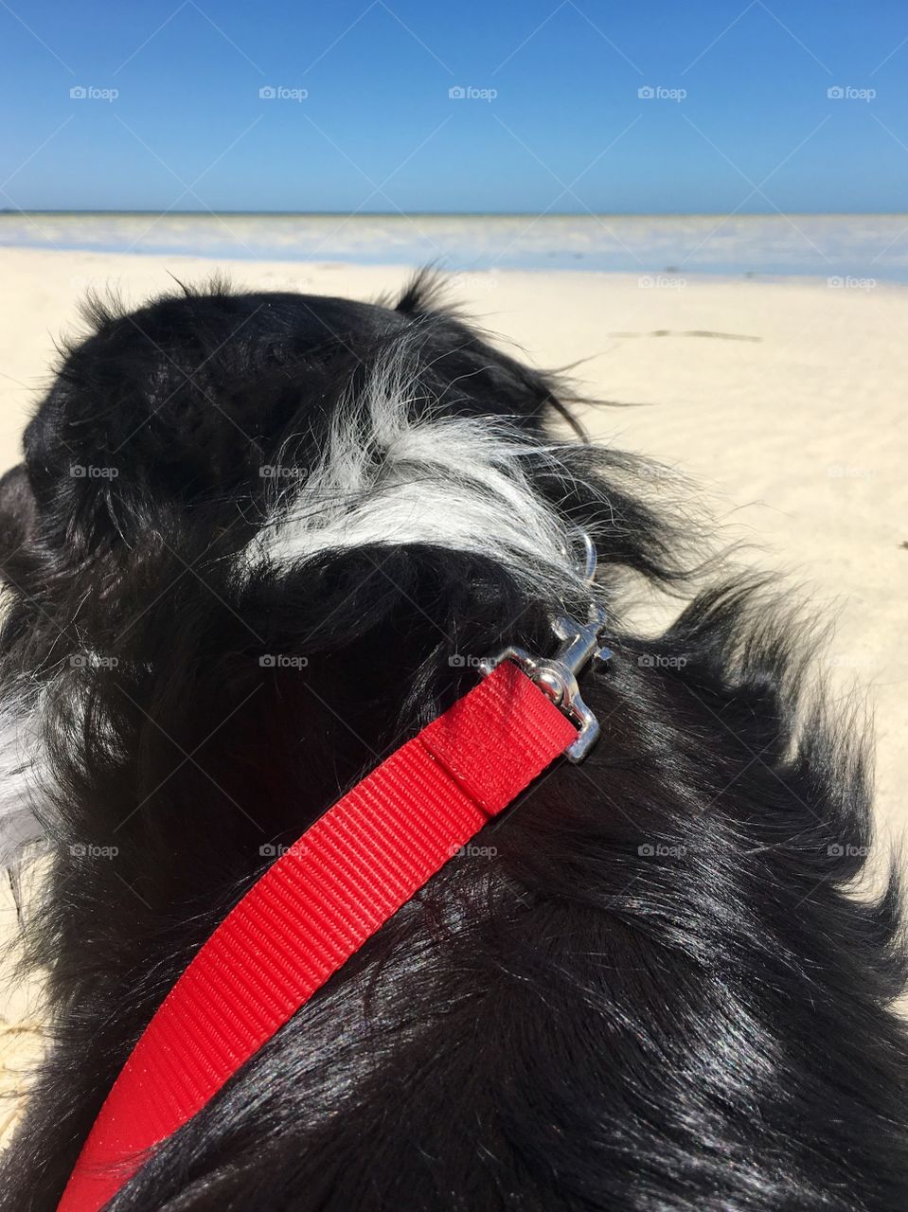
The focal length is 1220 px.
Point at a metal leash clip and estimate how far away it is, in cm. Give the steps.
Pixel: (566, 662)
Endpoints: (566, 757), (583, 531)
Apparent size = sqrt((583 - 566)^2 + (757 - 531)^2) = 227 px
Real size: about 5.3 cm
Depth = focal length * real size / apparent size = 1220 * 5.3 / 227 = 28.5 cm
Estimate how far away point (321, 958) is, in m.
0.256
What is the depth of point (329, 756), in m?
0.290
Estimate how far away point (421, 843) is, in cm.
26.7
